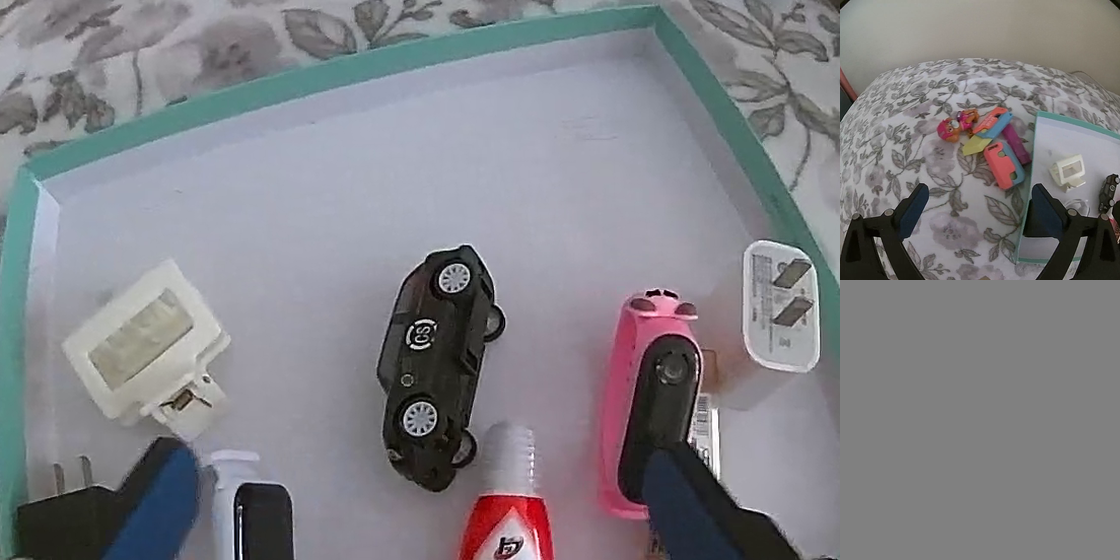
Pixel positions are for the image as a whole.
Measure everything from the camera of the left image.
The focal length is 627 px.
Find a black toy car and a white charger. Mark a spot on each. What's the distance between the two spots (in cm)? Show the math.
Black toy car: at (435, 368), depth ~ 17.7 cm
White charger: at (780, 308), depth ~ 16.4 cm
Offset across the image ~ 10.5 cm
Depth offset = 17.7 - 16.4 = 1.3 cm
Total distance = sqrt(offset across the image**2 + depth offset**2) = sqrt(10.5**2 + 1.3**2) = 10.6 cm
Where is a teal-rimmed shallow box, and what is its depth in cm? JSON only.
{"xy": [740, 125], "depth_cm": 21.7}
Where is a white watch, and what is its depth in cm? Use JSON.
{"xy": [244, 546], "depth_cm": 15.7}
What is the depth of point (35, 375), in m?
0.211
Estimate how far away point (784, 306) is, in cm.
16.4
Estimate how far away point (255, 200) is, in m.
0.246
